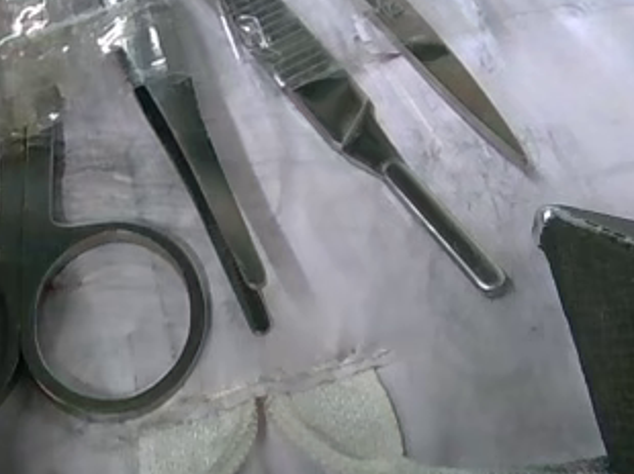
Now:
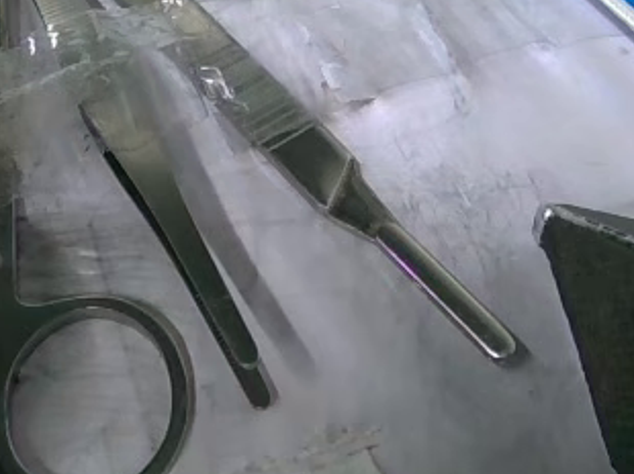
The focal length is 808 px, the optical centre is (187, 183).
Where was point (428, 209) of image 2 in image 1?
[448, 157]
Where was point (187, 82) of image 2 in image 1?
[225, 29]
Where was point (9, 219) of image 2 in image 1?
[48, 143]
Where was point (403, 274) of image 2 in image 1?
[420, 214]
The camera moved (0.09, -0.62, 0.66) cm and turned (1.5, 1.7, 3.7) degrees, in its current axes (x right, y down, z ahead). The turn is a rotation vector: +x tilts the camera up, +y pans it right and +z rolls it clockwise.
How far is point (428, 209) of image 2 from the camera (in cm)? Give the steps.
Same point in image 1: (448, 157)
Lens distortion: small
Without the rotation = (448, 157) rotated by (-1.5, -1.7, -3.7) degrees = (420, 162)
Disparity in y = 162 − 209 = -47 px
Pixels from centre = 162 − 183 = -21 px
Depth = (focal length × move down − pixels from centre × move ahead) ÷ disparity = (808 × (-0.62) − (-21) × 0.66) ÷ (-47) = (-500.96 − (-13.86)) ÷ (-47) = -487.1 ÷ (-47) = 10.4 cm
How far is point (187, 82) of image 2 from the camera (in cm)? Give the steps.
Same point in image 1: (225, 29)
Lens distortion: small
Without the rotation = (225, 29) rotated by (-1.5, -1.7, -3.7) degrees = (192, 50)
Disparity in y = 50 − 82 = -32 px
Pixels from centre = 50 − 183 = -133 px
Depth = (focal length × move down − pixels from centre × move ahead) ÷ disparity = (808 × (-0.62) − (-133) × 0.66) ÷ (-32) = (-500.96 − (-87.78)) ÷ (-32) = -413.18 ÷ (-32) = 12.9 cm
